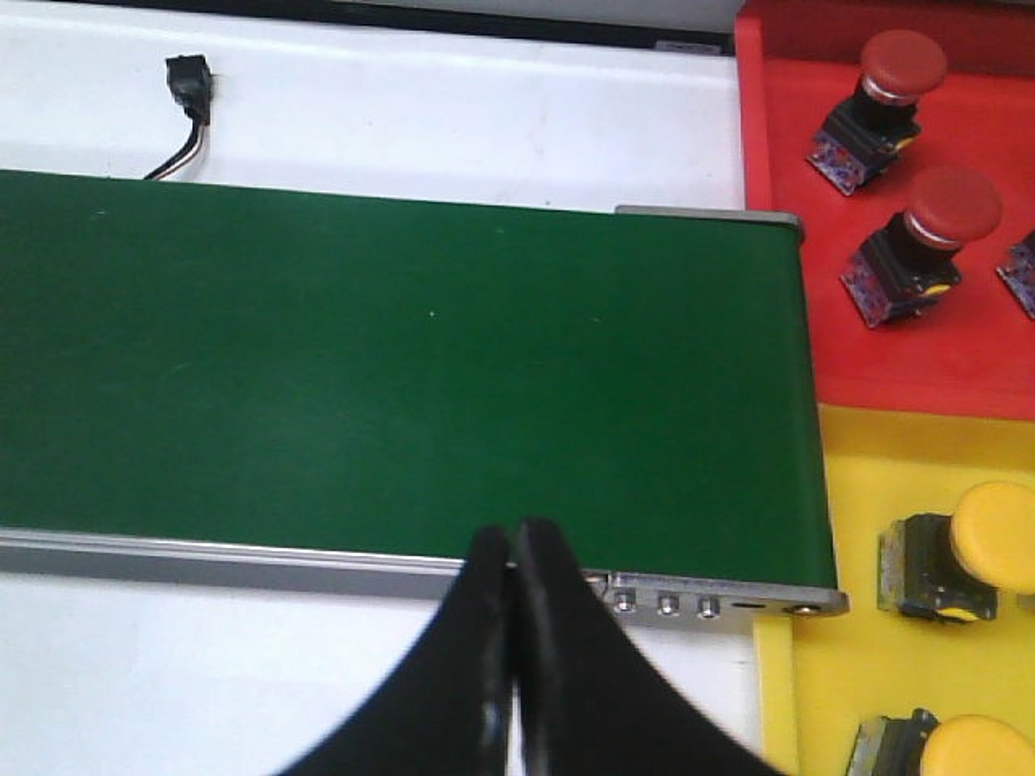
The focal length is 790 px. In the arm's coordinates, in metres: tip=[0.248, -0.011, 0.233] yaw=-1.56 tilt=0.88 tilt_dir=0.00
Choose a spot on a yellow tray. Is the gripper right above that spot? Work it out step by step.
Yellow tray: at (864, 663)
Going straight down, the gripper lands at: (531, 718)
Offset right in the image ≈ 0.132 m
Offset up in the image ≈ 0.027 m
Image right, in the arm's axes = (cos(yaw), sin(yaw)) = (cos(-1.56), sin(-1.56)) = (0.011, -1.000)
Image up, in the arm's axes = (-sin(yaw), cos(yaw)) = (1.000, 0.011)
Move = offset right * image right + offset up * image up = 0.132 * (0.011, -1.000) + 0.027 * (1.000, 0.011) = (0.028, -0.132) m
Goal = tip + move = (0.248, -0.011) + (0.028, -0.132) = (0.276, -0.143) m
Distance to move = sqrt(0.028^2 + (-0.132)^2) = 0.135 m
Lined up (within 0.02 m)? 0.135 >= 0.02, so no
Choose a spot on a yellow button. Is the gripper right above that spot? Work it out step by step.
Yellow button: at (993, 521)
Going straight down, the gripper lands at: (531, 718)
Offset right in the image ≈ 0.155 m
Offset up in the image ≈ 0.057 m
Image right, in the arm's axes = (cos(yaw), sin(yaw)) = (cos(-1.56), sin(-1.56)) = (0.011, -1.000)
Image up, in the arm's axes = (-sin(yaw), cos(yaw)) = (1.000, 0.011)
Move = offset right * image right + offset up * image up = 0.155 * (0.011, -1.000) + 0.057 * (1.000, 0.011) = (0.059, -0.154) m
Goal = tip + move = (0.248, -0.011) + (0.059, -0.154) = (0.307, -0.165) m
Distance to move = sqrt(0.059^2 + (-0.154)^2) = 0.165 m
Lined up (within 0.02 m)? 0.165 >= 0.02, so no
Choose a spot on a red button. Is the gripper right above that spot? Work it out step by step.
Red button: at (903, 60)
Going straight down, the gripper lands at: (531, 718)
Offset right in the image ≈ 0.174 m
Offset up in the image ≈ 0.268 m
Image right, in the arm's axes = (cos(yaw), sin(yaw)) = (cos(-1.56), sin(-1.56)) = (0.011, -1.000)
Image up, in the arm's axes = (-sin(yaw), cos(yaw)) = (1.000, 0.011)
Move = offset right * image right + offset up * image up = 0.174 * (0.011, -1.000) + 0.268 * (1.000, 0.011) = (0.270, -0.171) m
Goal = tip + move = (0.248, -0.011) + (0.270, -0.171) = (0.518, -0.182) m
Distance to move = sqrt(0.270^2 + (-0.171)^2) = 0.320 m
Lined up (within 0.02 m)? 0.320 >= 0.02, so no
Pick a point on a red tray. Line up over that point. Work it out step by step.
Red tray: at (961, 359)
Going straight down, the gripper lands at: (531, 718)
Offset right in the image ≈ 0.207 m
Offset up in the image ≈ 0.161 m
Image right, in the arm's axes = (cos(yaw), sin(yaw)) = (cos(-1.56), sin(-1.56)) = (0.011, -1.000)
Image up, in the arm's axes = (-sin(yaw), cos(yaw)) = (1.000, 0.011)
Move = offset right * image right + offset up * image up = 0.207 * (0.011, -1.000) + 0.161 * (1.000, 0.011) = (0.163, -0.205) m
Goal = tip + move = (0.248, -0.011) + (0.163, -0.205) = (0.411, -0.216) m
Distance to move = sqrt(0.163^2 + (-0.205)^2) = 0.262 m
Lined up to begin with (within 0.02 m)? 0.262 >= 0.02, so no
